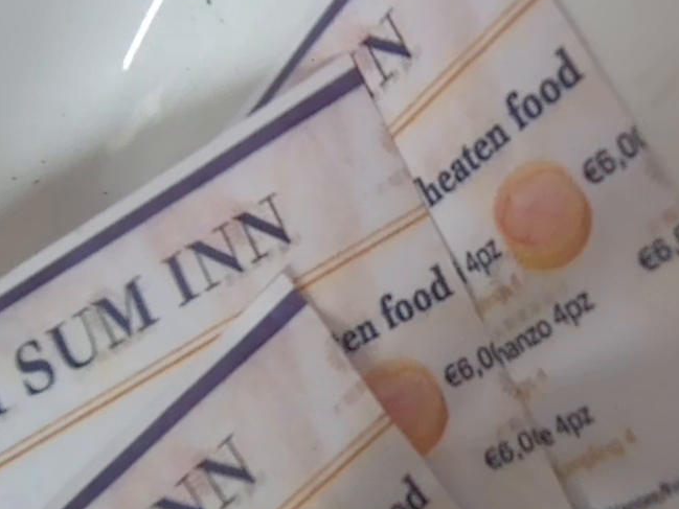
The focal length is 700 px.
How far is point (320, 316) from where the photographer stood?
0.11 m

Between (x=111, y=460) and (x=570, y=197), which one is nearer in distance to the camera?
(x=570, y=197)

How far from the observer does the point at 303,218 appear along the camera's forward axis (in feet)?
0.36

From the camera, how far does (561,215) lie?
3.49 inches

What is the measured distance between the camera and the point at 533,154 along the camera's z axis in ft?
0.29

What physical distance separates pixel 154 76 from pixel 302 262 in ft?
0.16

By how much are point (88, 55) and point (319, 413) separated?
0.07 meters

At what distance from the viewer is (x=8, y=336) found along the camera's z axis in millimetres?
124

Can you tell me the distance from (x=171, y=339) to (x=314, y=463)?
0.03m

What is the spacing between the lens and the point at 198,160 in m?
0.12

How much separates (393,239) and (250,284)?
0.02 metres

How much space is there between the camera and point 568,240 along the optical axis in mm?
88

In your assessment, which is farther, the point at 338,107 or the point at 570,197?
the point at 338,107

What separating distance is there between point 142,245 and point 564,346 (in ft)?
0.22

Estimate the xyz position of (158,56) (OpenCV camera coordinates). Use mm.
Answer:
(-31, -33, 134)

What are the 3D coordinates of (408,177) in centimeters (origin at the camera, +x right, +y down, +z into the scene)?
(1.1, -1.1, 10.4)

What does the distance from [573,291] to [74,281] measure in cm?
7.9

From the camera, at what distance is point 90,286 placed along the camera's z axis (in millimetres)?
120

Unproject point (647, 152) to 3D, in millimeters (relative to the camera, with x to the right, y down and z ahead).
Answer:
(37, -11, 79)

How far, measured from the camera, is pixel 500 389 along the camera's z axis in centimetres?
9.6
